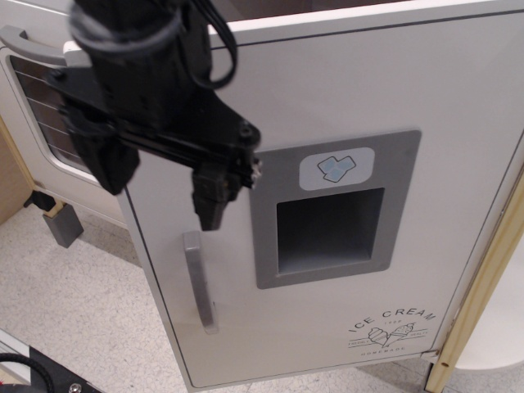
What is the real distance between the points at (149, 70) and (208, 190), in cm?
6.1
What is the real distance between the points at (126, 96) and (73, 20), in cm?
3.4
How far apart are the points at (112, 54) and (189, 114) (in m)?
0.049
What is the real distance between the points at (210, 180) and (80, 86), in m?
0.073
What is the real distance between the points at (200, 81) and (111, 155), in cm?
6.4
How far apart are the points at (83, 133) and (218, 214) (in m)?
0.072
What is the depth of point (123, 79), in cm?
18.9
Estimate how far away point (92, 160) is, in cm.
24.3
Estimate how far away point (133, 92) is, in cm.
19.2
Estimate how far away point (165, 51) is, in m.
0.184
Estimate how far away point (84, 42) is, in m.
0.168
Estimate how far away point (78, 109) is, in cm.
22.9
